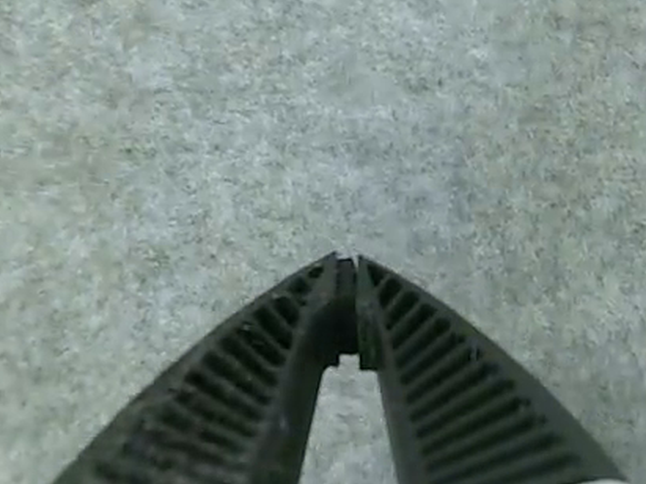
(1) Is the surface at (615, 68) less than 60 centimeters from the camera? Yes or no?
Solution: yes
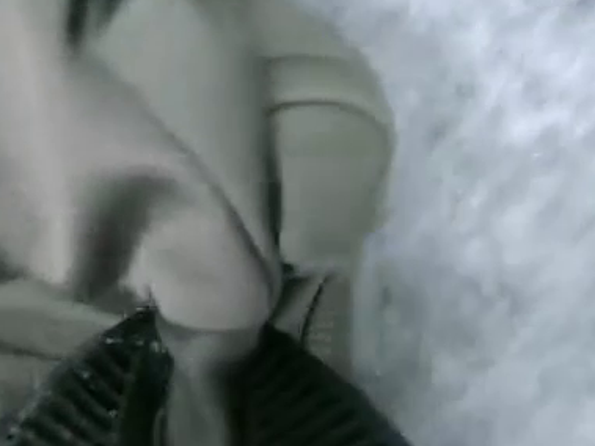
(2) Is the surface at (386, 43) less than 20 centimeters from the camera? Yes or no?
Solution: yes
